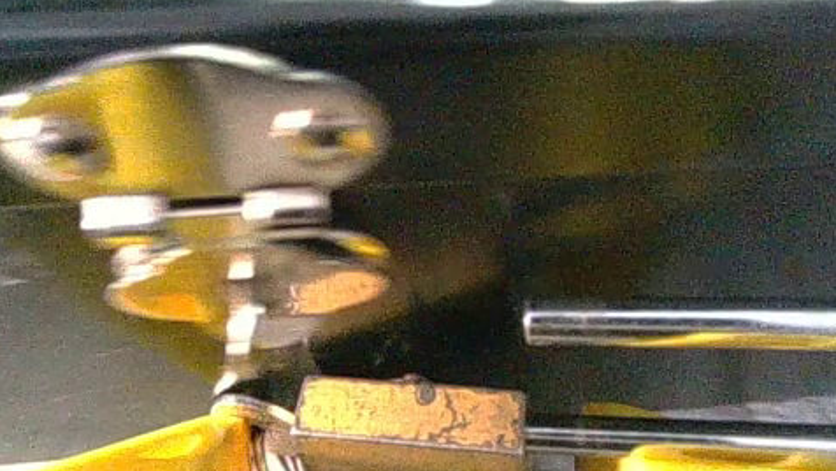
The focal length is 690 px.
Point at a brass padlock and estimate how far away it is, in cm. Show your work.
Location: (410, 445)
Edge pixels: (291, 435), (526, 456)
Span in the image = sqrt((526 - 291)**2 + (456 - 435)**2) = 236 px
Actual span ~ 2.6 cm
Depth = focal length * actual span / span in the image = 690 * 2.6 / 236 = 7.6 cm
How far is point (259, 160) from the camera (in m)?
0.063
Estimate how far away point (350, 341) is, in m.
0.086
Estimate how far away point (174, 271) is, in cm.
7.3
